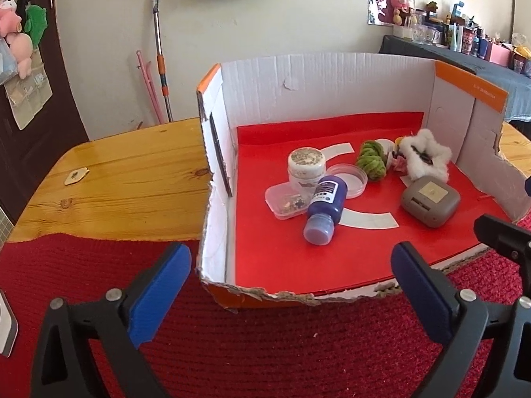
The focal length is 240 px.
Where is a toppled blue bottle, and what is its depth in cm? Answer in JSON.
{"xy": [323, 210], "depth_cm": 17.4}
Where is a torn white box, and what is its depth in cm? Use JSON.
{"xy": [329, 85], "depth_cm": 25.8}
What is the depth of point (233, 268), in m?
0.158
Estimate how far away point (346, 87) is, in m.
0.262
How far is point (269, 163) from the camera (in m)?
0.261
